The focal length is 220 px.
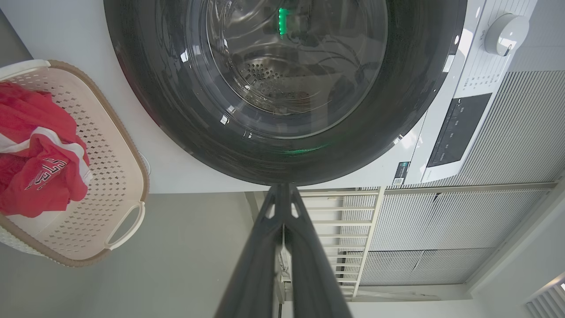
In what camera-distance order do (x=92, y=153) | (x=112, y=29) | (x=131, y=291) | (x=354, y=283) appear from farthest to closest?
(x=354, y=283) > (x=131, y=291) > (x=92, y=153) > (x=112, y=29)

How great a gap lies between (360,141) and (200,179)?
13.58 inches

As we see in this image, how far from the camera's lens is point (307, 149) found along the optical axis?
0.444 meters

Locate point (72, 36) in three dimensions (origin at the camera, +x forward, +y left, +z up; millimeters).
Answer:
(348, 370, 232)

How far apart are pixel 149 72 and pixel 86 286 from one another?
51.4cm

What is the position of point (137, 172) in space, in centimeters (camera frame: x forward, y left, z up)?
(45.4, 31.4, -0.7)

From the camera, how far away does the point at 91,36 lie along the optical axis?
0.346 metres

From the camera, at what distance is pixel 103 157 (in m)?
0.428

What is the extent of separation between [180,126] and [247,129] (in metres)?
0.126

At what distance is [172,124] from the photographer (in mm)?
384

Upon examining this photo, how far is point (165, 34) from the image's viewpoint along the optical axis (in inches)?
12.67

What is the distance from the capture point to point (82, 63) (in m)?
0.369

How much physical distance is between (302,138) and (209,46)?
0.776 ft

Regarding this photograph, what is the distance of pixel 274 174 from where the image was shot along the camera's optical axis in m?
0.439

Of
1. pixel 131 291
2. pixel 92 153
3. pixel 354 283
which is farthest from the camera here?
pixel 354 283

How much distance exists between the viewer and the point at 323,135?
0.431 m

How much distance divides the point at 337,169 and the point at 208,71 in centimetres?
30.1

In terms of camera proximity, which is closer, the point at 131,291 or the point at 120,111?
the point at 120,111

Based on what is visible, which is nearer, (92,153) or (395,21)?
(395,21)

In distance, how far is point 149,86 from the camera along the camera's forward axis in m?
0.349

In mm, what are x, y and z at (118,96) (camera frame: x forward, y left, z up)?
(393, 312, 136)

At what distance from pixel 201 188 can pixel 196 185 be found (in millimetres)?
14

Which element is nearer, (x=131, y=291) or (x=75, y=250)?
(x=75, y=250)
